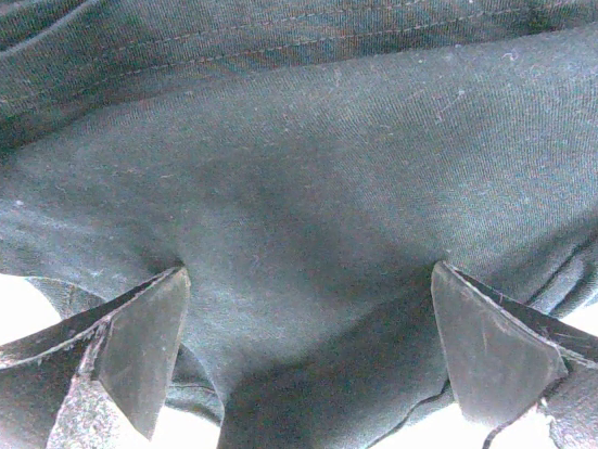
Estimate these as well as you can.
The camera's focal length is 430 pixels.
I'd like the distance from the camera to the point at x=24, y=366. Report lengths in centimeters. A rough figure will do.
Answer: 7 centimeters
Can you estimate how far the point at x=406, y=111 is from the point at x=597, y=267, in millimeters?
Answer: 85 millimeters
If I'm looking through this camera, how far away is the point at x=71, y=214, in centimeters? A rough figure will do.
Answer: 13 centimeters
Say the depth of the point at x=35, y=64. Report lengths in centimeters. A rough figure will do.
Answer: 11 centimeters
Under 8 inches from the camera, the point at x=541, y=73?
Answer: Yes
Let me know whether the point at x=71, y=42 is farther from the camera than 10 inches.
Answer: No
